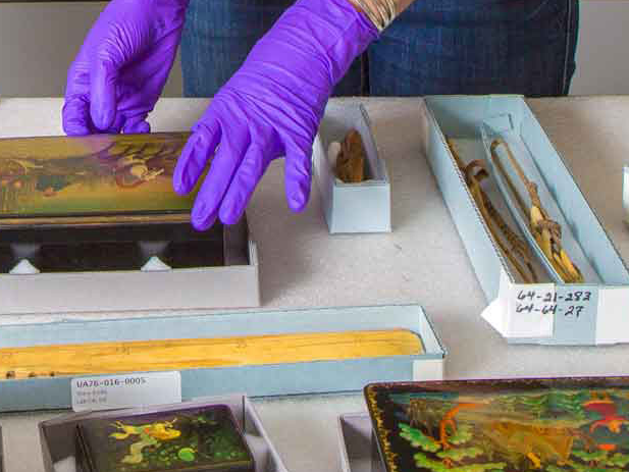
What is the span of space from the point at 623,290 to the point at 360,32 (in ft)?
1.22

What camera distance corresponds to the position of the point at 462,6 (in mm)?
1637

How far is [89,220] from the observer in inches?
43.6

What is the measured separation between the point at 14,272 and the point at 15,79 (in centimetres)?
201

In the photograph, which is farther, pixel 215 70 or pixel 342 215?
pixel 215 70

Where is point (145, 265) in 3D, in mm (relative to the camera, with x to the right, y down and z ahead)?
(-112, 20, 1122)

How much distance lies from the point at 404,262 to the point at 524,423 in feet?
1.16

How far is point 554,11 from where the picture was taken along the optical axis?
5.54 feet

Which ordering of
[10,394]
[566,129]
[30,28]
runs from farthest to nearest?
[30,28]
[566,129]
[10,394]

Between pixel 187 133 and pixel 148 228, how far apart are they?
0.18 m

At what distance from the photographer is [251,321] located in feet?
3.53

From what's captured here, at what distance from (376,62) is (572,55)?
0.22 m

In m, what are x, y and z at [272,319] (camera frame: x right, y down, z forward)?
(-0.03, 0.05, 1.08)

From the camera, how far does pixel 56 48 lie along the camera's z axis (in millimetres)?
3032

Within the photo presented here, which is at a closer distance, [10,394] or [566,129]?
[10,394]

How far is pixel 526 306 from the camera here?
3.56 feet

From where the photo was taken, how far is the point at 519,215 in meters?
1.26

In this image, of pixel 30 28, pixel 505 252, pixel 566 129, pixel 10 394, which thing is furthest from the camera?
pixel 30 28

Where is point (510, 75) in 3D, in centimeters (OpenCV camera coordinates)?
(19, -16, 169)

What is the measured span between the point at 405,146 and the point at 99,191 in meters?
0.37

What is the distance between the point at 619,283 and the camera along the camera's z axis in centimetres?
111

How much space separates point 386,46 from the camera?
5.49 ft
